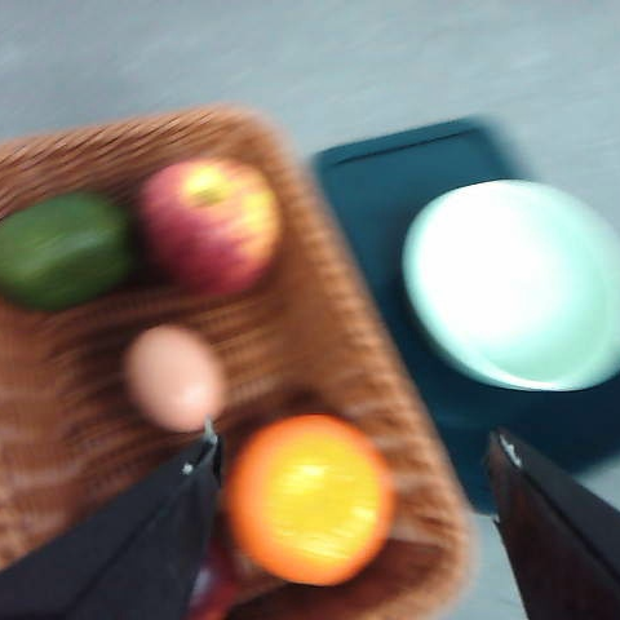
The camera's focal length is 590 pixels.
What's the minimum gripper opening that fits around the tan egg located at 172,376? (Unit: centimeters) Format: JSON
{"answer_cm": 4.7}
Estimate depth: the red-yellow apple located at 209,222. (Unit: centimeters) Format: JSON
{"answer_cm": 30.5}
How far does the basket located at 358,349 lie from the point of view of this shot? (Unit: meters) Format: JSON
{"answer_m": 0.321}
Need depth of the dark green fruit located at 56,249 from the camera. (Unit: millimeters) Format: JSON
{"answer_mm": 301}
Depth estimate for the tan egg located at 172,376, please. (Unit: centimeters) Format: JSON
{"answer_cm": 30.2}
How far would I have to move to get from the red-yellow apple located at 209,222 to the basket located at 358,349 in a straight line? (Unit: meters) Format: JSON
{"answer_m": 0.103}
